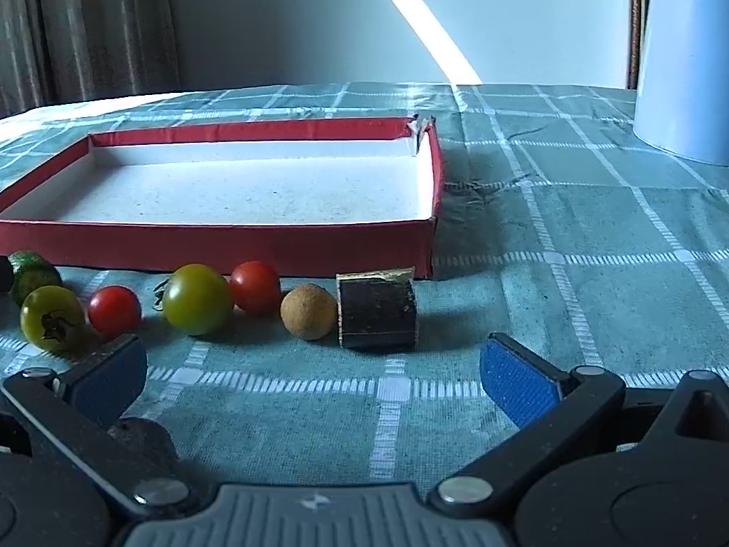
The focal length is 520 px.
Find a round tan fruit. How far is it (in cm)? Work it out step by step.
Position in the image: (310, 312)
Edge pixels: (308, 283), (308, 341)
Size in the image = 341 − 283 = 58 px
True size ≈ 2.6 cm
Depth = focal length × true size / size in the image = 520 × 2.6 / 58 = 23.3 cm
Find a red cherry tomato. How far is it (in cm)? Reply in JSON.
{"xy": [113, 310], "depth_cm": 23.5}
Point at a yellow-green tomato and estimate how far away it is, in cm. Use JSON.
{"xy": [50, 319], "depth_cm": 22.2}
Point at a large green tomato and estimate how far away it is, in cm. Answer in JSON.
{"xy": [199, 298], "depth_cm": 23.3}
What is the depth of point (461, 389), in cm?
19.4
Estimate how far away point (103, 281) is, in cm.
29.3
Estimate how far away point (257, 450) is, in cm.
17.0
